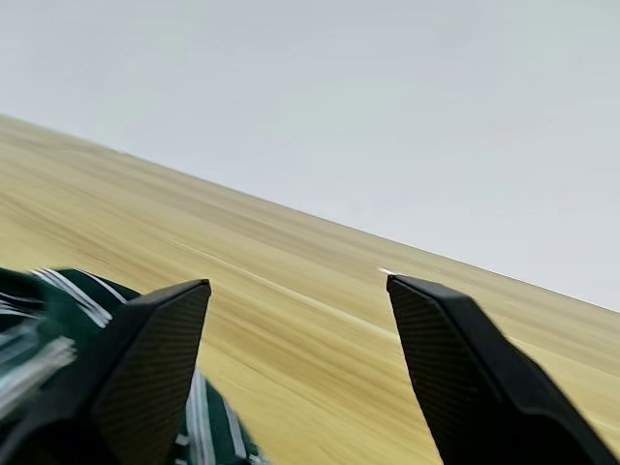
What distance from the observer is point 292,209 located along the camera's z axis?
595mm

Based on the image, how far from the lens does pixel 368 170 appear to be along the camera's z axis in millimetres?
500

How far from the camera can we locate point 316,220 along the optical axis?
56.6cm

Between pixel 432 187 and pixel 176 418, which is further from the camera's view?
pixel 432 187

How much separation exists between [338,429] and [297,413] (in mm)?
30

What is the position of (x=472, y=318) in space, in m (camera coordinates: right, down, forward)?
(0.036, 0.015, 0.065)

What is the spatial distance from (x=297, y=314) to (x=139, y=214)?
293mm

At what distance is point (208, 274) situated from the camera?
1.085 ft

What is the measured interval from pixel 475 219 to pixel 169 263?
0.44m

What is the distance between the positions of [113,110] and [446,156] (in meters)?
0.67

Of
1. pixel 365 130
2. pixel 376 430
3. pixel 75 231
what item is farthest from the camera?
pixel 365 130

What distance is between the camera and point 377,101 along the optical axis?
45.7cm

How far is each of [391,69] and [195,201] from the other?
391mm

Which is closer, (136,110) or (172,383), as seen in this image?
(172,383)

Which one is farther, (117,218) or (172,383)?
(117,218)

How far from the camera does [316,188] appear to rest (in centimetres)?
54.5

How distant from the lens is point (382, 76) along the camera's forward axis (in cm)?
44.3

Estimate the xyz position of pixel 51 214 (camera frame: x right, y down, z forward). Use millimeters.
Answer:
(-333, -44, 378)

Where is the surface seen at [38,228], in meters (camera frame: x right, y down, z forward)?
(-0.321, -0.024, 0.345)

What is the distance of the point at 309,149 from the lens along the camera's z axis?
0.53 metres

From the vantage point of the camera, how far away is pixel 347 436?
0.20 meters

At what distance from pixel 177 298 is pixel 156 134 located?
65.9 centimetres

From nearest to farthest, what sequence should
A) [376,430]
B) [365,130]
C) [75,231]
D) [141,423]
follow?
[141,423]
[376,430]
[75,231]
[365,130]
